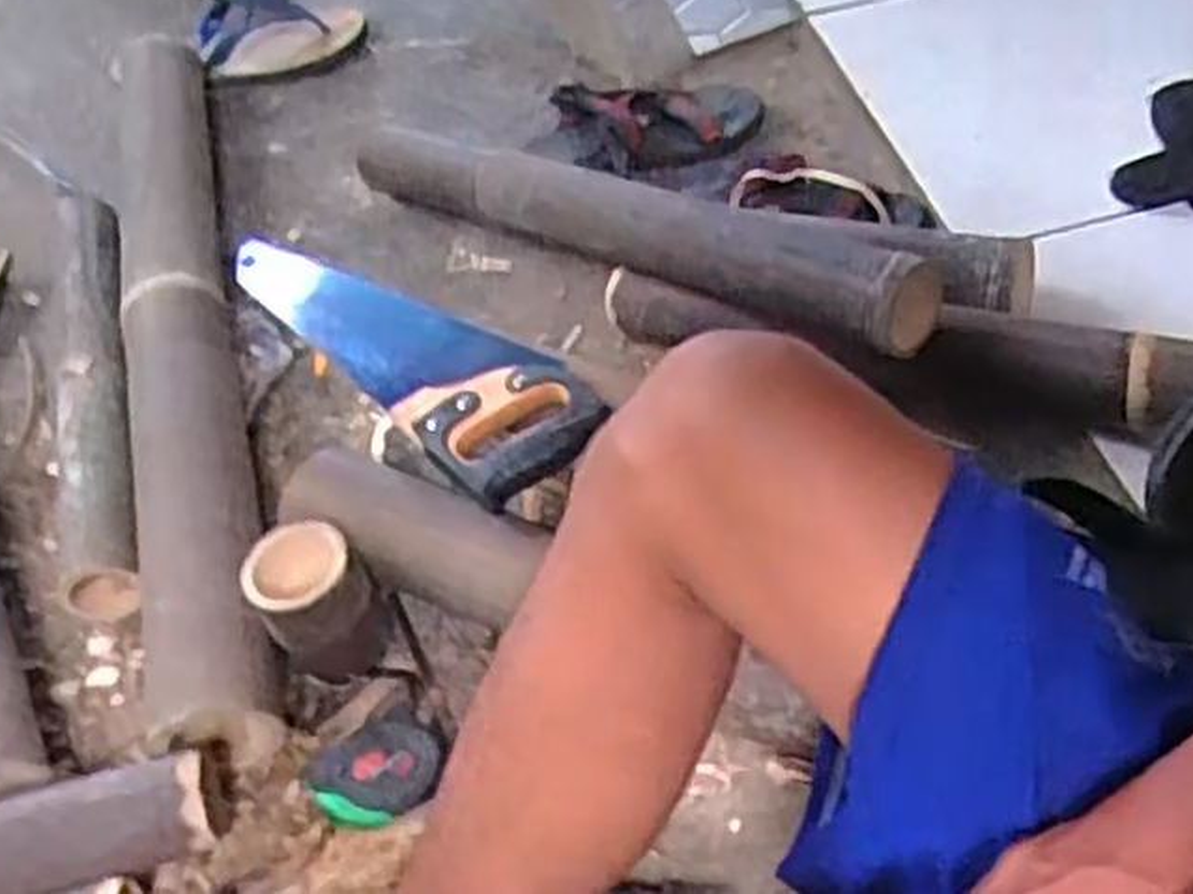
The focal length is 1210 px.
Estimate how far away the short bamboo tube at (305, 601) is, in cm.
81.5
